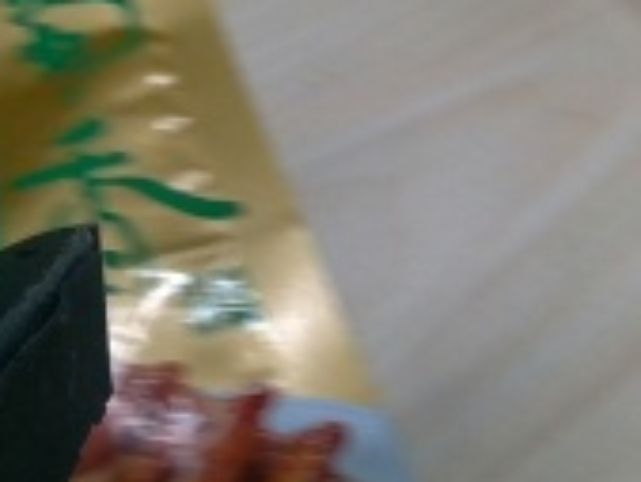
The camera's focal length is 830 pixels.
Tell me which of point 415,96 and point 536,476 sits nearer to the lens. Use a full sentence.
Of point 415,96 and point 536,476, the one in front from the camera's view is point 536,476.
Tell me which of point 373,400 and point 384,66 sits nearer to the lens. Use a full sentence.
Of point 373,400 and point 384,66, the one in front from the camera's view is point 373,400.
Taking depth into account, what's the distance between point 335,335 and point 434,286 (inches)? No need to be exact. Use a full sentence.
Measured point to point, point 335,335 and point 434,286 are 1 in apart.
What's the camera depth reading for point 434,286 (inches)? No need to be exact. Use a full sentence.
From where the picture was taken, point 434,286 is about 7 in away.
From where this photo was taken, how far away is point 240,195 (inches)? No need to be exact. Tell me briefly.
The camera's distance to point 240,195 comes out to 7 in.
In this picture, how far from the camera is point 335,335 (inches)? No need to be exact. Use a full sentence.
Relative to the camera, point 335,335 sits at a depth of 7 in.
